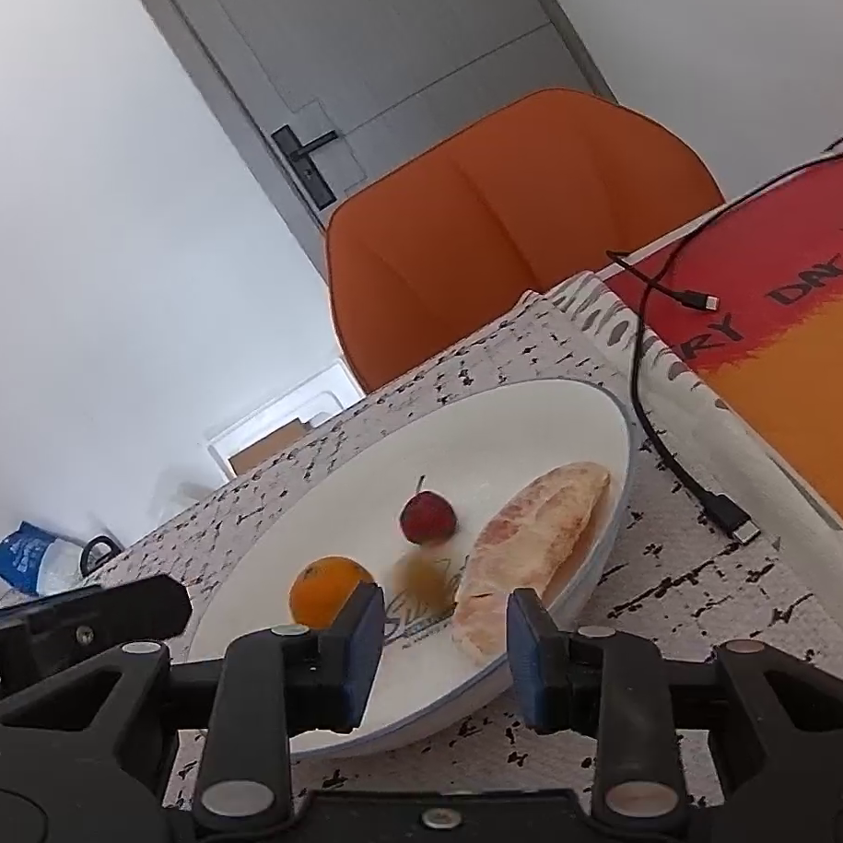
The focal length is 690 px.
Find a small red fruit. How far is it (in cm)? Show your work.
Pixel: (429, 520)
Endpoints: (408, 540), (447, 501)
Apparent span = sqrt((447 - 408)^2 + (540 - 501)^2) = 55 px
Physical span ≈ 2.5 cm
Depth = focal length * physical span / apparent span = 690 * 2.5 / 55 = 31.4 cm
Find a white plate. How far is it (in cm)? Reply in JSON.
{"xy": [485, 445], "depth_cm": 31.8}
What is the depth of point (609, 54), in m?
1.41
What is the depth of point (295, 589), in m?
0.27
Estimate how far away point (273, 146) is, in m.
1.57
